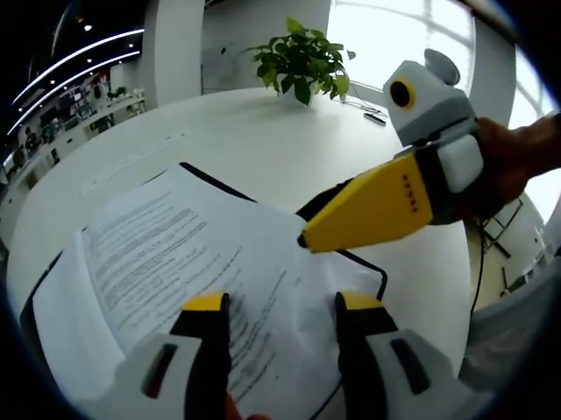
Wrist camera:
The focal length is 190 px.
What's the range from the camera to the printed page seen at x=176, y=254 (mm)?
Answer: Close to 139 millimetres.
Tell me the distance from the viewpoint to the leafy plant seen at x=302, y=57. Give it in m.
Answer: Estimated at 0.472 metres.
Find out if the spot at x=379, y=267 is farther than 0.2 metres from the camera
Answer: nope
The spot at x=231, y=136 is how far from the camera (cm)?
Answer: 34.6 centimetres.
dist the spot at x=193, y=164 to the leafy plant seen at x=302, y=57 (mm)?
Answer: Roughly 548 millimetres.
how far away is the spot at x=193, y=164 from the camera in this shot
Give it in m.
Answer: It's about 0.259 metres away.
